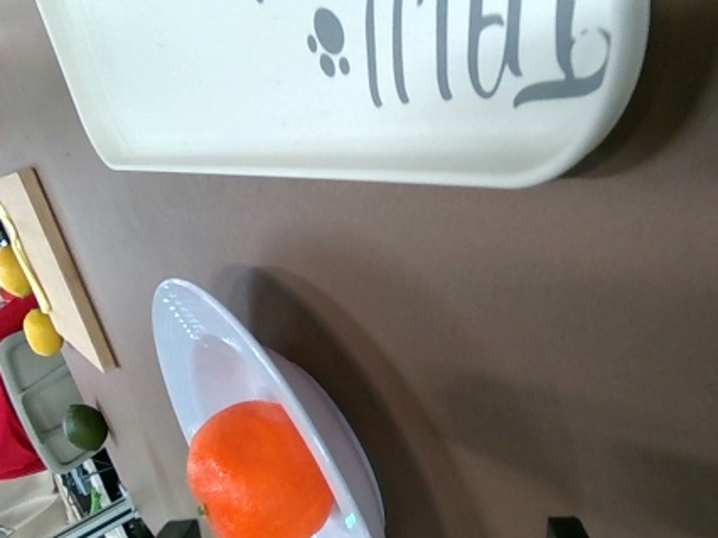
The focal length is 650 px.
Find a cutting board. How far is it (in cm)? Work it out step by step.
Location: (19, 191)
Edge pixels: (12, 174), (93, 364)
Span in the image = sqrt((93 - 12)^2 + (364 - 174)^2) = 207 px
Real span ≈ 23.8 cm
Distance from the camera = focal length * real span / span in the image = 650 * 23.8 / 207 = 74.7 cm
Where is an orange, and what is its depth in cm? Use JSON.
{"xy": [258, 486], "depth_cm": 28.3}
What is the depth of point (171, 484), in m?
0.797
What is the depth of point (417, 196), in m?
0.191
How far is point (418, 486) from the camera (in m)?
0.262
